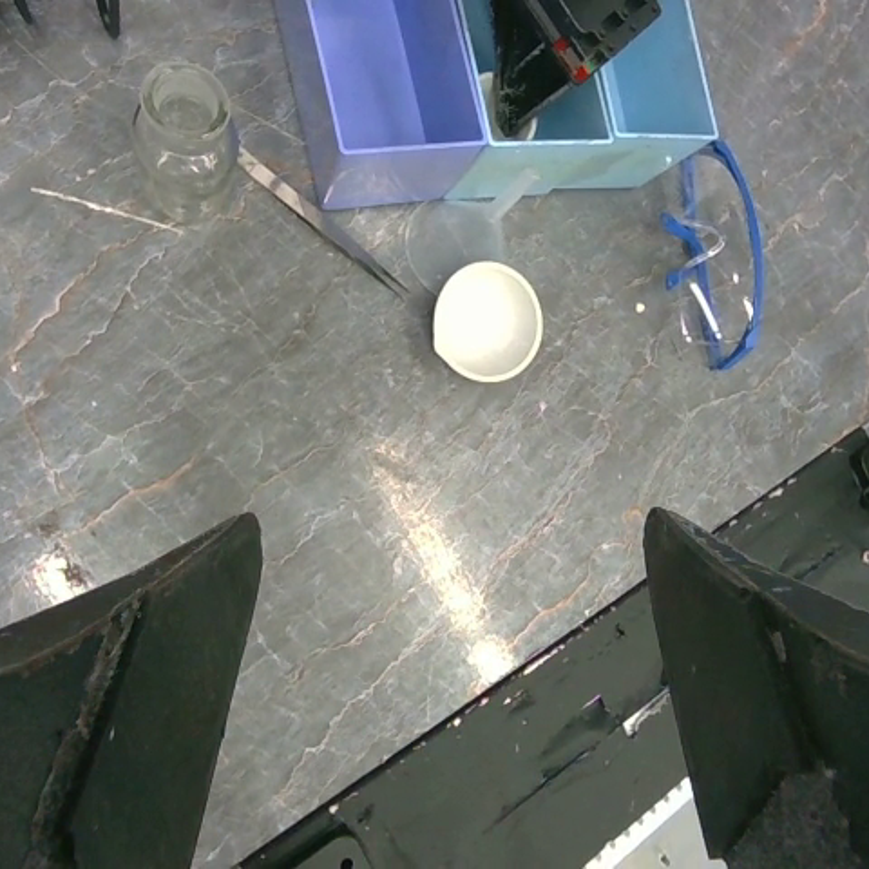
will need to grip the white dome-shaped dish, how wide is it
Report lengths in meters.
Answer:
Somewhere near 0.064 meters.
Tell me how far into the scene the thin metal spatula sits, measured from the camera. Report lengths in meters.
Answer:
Looks like 0.382 meters.
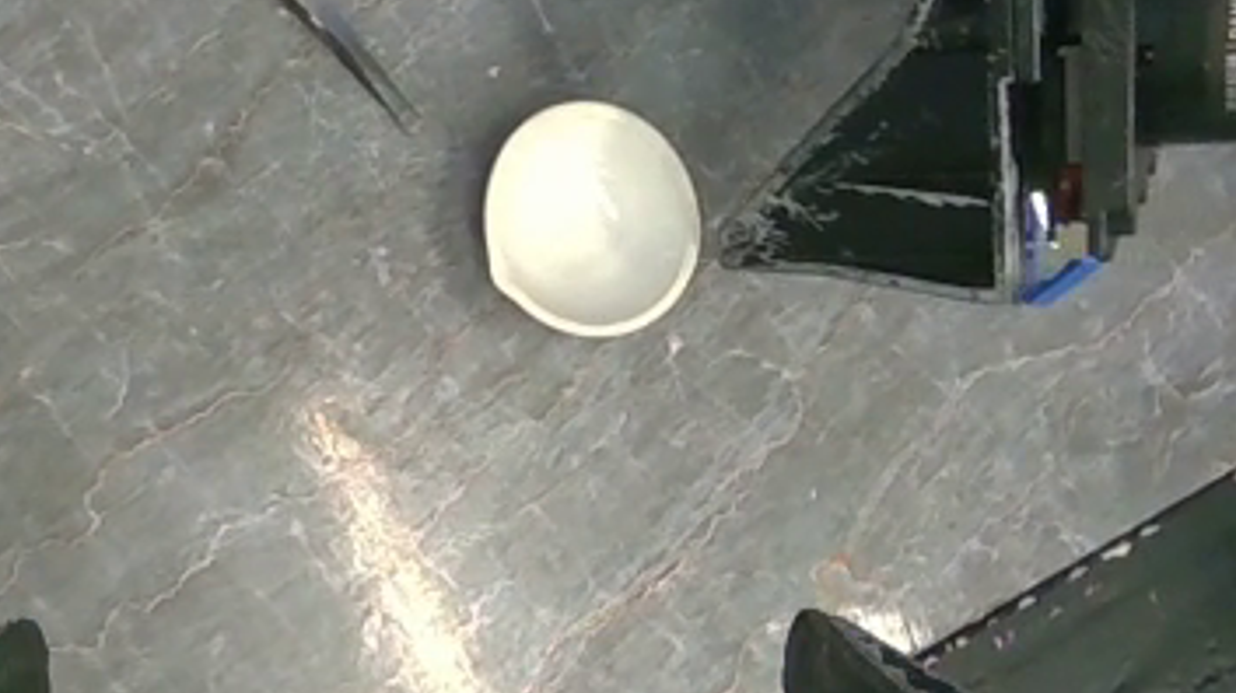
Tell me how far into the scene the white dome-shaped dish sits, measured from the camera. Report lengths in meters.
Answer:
Looks like 0.391 meters.
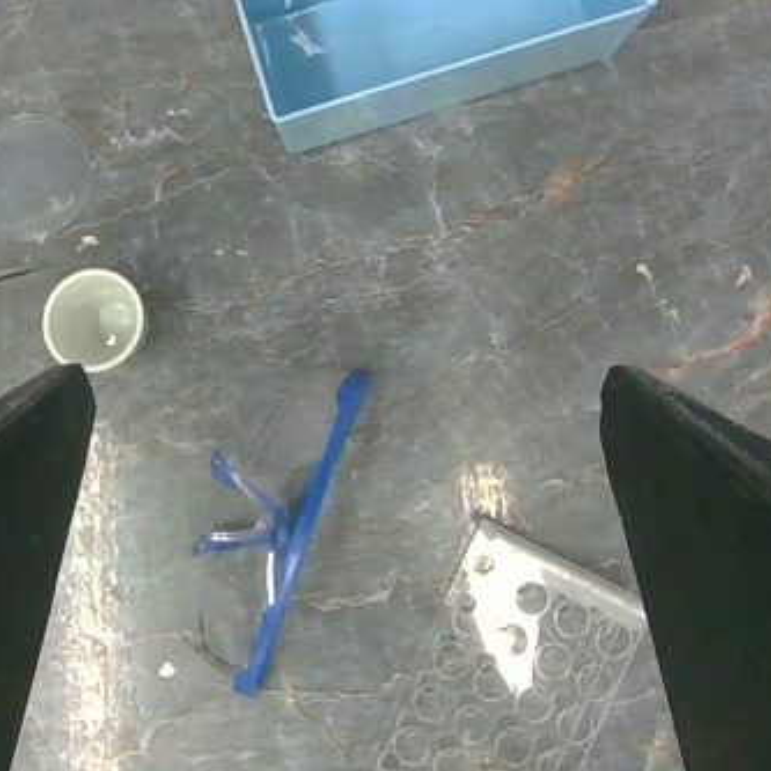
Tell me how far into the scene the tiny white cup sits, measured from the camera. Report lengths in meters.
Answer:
Looks like 0.417 meters.
